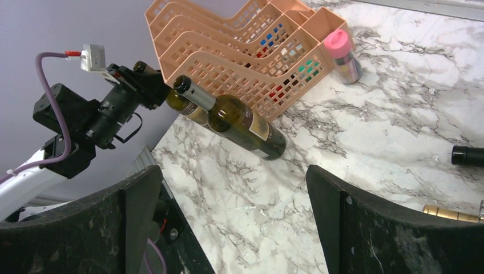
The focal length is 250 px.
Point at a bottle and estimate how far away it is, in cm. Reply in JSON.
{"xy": [237, 124], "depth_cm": 43.4}
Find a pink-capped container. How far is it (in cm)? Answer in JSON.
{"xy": [338, 45], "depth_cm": 43.3}
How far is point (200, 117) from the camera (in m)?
0.568
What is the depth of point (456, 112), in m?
0.399
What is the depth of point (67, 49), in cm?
63.0
